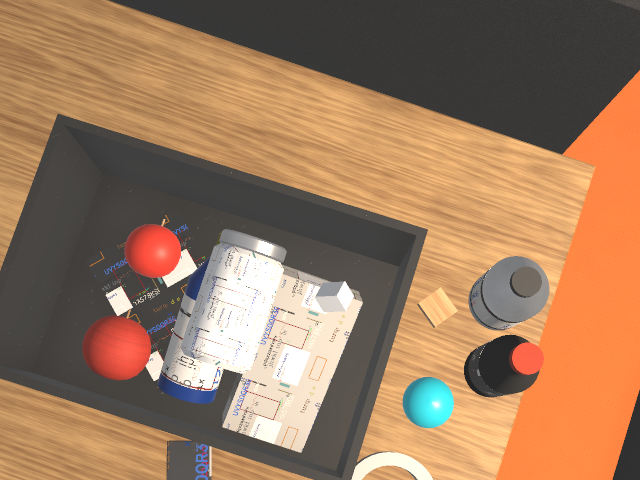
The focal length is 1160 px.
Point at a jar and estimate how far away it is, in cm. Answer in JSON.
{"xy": [234, 301], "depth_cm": 113.6}
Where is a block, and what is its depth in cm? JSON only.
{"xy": [437, 307], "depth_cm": 131.6}
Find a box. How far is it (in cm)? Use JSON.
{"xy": [290, 364], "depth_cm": 124.0}
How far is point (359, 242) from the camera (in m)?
1.262
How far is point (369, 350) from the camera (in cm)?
132.1
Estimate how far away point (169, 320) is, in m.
1.296
